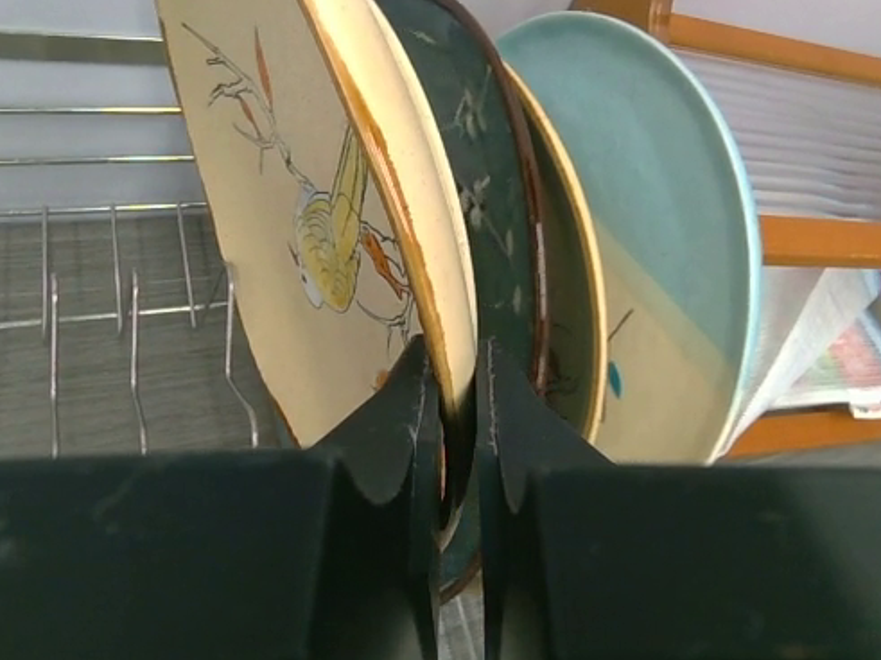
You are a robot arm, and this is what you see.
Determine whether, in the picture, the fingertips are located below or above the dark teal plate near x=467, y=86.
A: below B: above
A

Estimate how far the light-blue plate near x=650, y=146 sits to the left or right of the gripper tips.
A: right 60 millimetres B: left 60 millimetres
A

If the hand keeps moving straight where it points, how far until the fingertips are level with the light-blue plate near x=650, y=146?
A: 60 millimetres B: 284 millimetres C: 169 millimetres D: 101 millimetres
D

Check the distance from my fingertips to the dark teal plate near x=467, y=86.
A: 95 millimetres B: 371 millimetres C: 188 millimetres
A

